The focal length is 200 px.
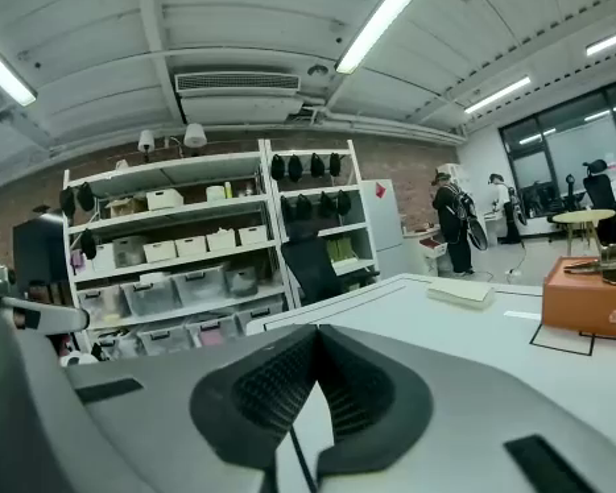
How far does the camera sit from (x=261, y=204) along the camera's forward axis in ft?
7.231

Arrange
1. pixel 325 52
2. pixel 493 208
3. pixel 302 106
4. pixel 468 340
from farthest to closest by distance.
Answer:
pixel 493 208, pixel 302 106, pixel 325 52, pixel 468 340

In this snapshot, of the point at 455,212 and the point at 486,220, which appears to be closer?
the point at 455,212

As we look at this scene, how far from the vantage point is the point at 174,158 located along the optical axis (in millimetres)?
2017

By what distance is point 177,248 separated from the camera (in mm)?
1532

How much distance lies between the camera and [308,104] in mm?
2182

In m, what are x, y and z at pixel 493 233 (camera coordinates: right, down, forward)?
(3.974, -0.182, 3.253)

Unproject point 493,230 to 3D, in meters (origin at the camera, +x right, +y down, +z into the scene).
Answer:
(3.966, -0.267, 3.239)

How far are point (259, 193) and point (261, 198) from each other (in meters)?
0.541

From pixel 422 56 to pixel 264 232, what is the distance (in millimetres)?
2825

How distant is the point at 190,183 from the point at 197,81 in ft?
3.621

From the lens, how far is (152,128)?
1.799 metres

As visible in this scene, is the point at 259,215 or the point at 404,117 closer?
the point at 259,215

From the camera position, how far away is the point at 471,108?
2184 millimetres

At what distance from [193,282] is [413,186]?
3615 mm

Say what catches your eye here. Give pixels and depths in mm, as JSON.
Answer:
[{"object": "case", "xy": [463, 293], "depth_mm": 362}]

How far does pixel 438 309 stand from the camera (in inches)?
15.22

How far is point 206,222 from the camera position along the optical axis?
2143mm
